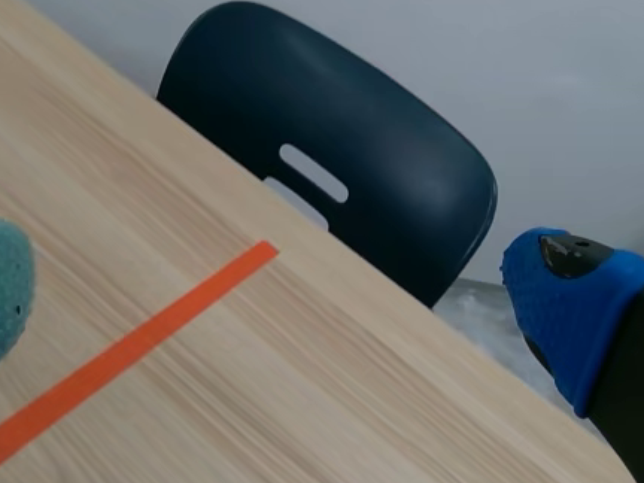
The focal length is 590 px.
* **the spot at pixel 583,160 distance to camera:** 138.7 centimeters
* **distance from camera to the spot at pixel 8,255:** 10.0 centimeters
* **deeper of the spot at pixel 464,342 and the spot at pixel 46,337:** the spot at pixel 464,342
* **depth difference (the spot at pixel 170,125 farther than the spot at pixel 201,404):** 19.6 centimeters
